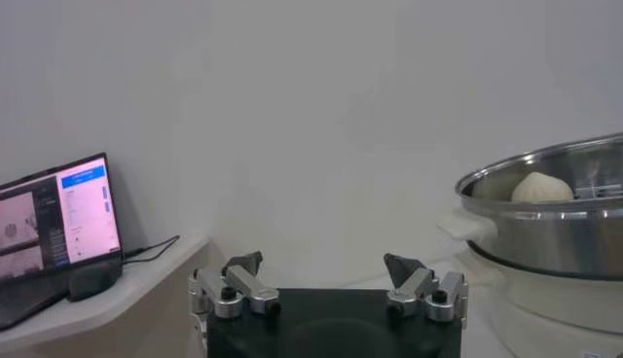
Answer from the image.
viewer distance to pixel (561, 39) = 64 cm
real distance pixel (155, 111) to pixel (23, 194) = 39 cm
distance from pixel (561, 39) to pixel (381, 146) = 41 cm
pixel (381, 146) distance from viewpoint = 70 cm
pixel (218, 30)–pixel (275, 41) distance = 13 cm
